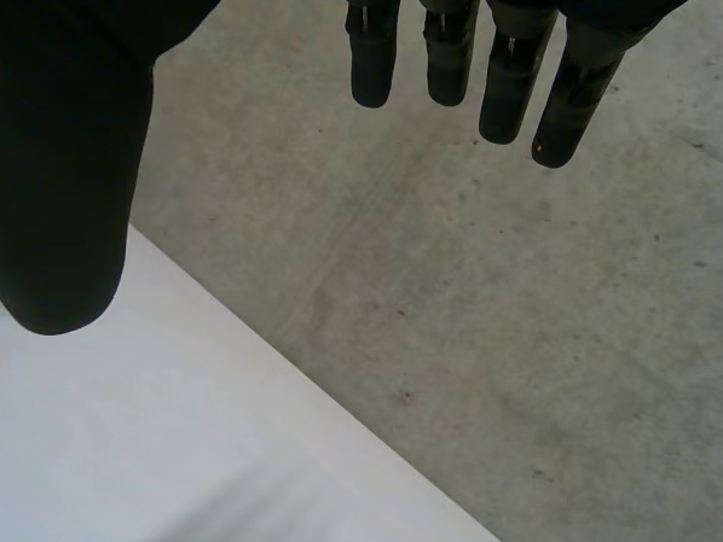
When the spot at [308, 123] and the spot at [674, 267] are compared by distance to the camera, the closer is the spot at [674, 267].
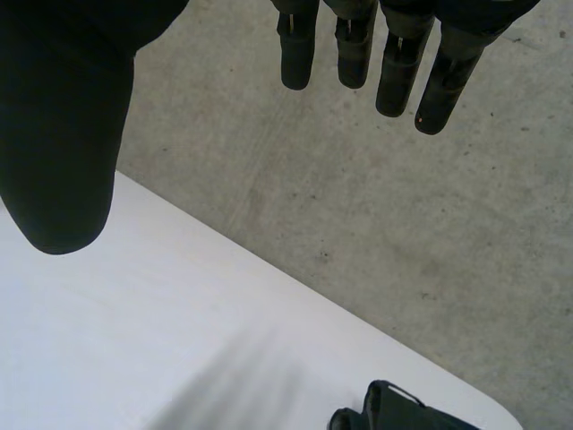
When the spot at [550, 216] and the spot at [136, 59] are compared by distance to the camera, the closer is the spot at [550, 216].
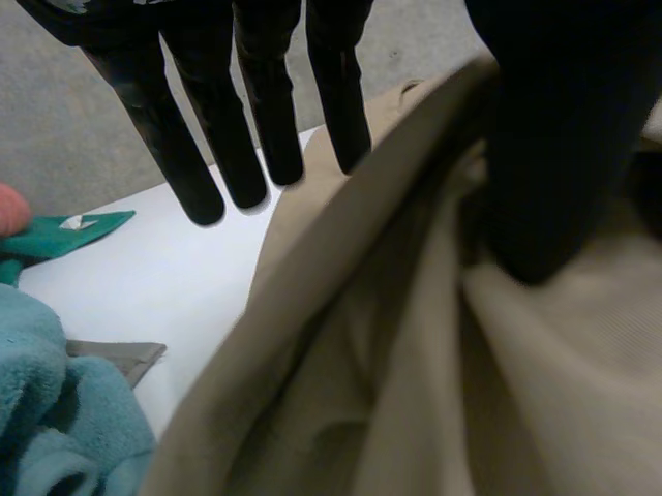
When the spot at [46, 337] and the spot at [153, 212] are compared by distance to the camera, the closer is the spot at [46, 337].
